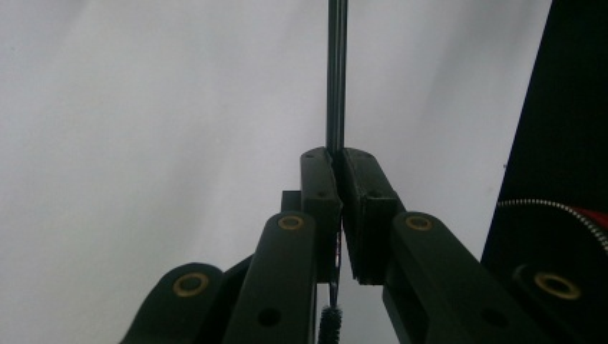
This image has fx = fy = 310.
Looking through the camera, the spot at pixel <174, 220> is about seventeen centimetres away.
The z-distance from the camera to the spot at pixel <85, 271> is sixteen centimetres.
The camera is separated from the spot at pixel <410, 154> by nineteen centimetres.
